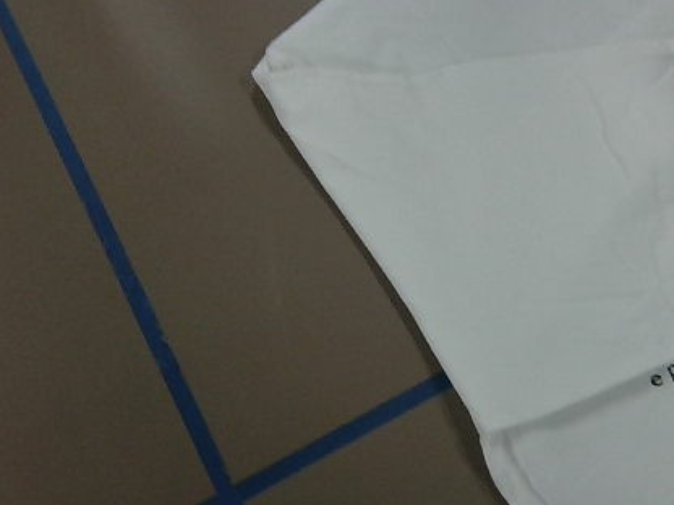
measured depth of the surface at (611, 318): 39.6 centimetres
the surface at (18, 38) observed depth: 47.7 centimetres
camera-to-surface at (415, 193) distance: 42.8 centimetres
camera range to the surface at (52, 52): 47.2 centimetres
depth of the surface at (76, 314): 42.1 centimetres
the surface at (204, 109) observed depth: 45.4 centimetres
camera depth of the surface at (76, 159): 44.9 centimetres
